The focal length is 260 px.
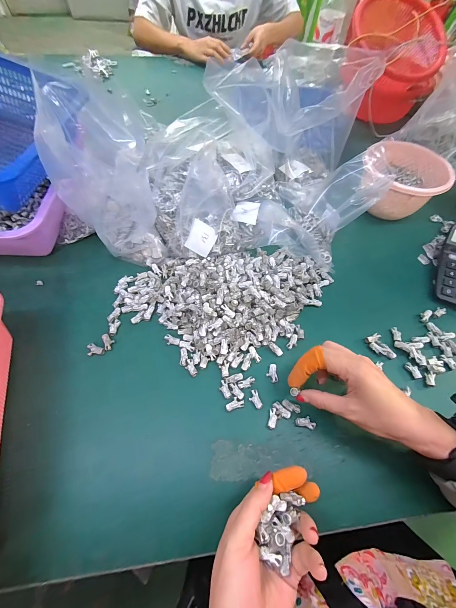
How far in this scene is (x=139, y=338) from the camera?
36.1 cm

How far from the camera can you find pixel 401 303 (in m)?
0.422

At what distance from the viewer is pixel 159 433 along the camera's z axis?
30.0 centimetres

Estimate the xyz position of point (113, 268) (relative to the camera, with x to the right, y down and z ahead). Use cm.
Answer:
(-18.5, -5.7, 42.4)

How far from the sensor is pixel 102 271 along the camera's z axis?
419mm

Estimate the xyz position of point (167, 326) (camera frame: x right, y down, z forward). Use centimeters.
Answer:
(-8.4, 3.1, 36.7)

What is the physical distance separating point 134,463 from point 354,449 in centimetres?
24.7

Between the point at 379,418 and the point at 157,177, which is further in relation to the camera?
the point at 157,177

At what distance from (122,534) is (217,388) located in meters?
0.162

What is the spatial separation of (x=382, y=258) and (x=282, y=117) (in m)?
0.291

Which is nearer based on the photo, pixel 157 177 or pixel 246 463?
pixel 246 463

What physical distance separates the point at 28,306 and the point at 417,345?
554 mm

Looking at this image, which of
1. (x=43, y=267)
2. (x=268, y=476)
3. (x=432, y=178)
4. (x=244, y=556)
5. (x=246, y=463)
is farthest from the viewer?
(x=432, y=178)

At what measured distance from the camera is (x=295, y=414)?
1.043 ft

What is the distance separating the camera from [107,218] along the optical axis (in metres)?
0.435

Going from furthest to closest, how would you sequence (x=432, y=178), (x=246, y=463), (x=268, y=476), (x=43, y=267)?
(x=432, y=178) > (x=43, y=267) > (x=246, y=463) > (x=268, y=476)

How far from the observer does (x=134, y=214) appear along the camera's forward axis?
438 millimetres

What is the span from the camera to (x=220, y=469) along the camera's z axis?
11.23 inches

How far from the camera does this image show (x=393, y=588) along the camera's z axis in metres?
0.257

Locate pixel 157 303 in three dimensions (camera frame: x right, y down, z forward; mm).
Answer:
(-104, -1, 385)

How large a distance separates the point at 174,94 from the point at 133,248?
0.583 meters

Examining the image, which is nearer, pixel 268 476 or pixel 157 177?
pixel 268 476

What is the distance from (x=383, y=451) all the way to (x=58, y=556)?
0.337m
